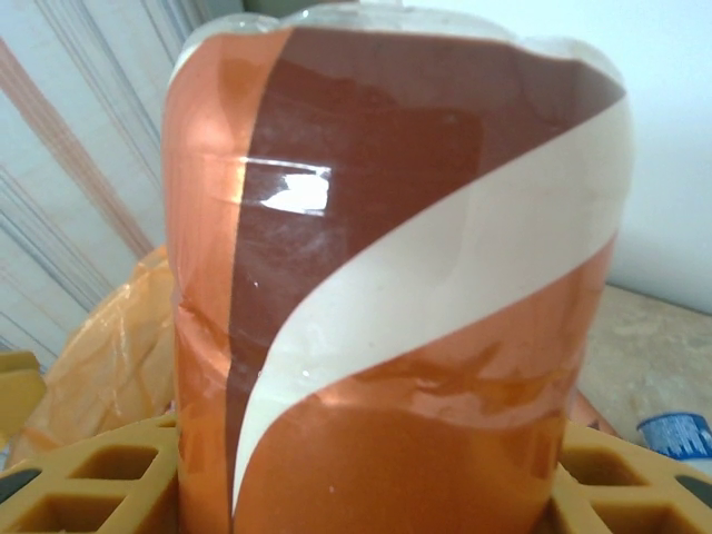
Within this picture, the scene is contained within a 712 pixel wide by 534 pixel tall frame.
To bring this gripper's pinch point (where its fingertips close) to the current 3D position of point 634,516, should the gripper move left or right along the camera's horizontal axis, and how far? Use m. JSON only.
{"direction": "right", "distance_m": 0.035}

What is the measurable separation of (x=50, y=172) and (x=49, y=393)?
0.416 meters

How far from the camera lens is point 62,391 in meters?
0.268

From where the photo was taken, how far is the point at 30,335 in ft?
1.999

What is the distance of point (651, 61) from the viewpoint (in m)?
0.400

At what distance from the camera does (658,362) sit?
1.612 feet

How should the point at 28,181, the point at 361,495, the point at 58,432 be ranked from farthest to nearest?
the point at 28,181 → the point at 58,432 → the point at 361,495

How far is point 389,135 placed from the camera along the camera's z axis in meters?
0.051

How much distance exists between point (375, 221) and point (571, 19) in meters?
0.480

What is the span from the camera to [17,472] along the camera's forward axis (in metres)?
0.062

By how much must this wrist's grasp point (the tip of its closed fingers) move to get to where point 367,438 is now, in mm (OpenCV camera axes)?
(1, -14, -44)

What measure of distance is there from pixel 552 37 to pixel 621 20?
0.062 m

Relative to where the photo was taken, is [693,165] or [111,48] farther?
[111,48]

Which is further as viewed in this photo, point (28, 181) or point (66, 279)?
point (66, 279)

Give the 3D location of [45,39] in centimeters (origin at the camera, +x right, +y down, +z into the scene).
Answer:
(-36.0, -26.3, 50.8)

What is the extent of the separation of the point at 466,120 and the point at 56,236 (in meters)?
0.684

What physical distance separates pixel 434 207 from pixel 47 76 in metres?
0.642

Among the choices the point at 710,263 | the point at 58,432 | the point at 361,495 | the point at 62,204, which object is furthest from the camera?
the point at 62,204

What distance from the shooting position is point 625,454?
2.64 inches

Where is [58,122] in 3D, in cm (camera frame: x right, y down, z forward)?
(-37.2, -17.8, 54.8)

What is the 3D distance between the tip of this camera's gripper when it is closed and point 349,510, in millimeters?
44

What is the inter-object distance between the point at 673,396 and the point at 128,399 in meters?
0.526

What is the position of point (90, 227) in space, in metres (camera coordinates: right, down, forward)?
(-0.377, -0.053, 0.624)

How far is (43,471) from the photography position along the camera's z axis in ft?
0.207

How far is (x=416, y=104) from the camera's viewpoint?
0.052 meters

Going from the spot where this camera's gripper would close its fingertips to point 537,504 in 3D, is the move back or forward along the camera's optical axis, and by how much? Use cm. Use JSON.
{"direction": "back", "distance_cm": 3.8}

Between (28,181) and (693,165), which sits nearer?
(693,165)
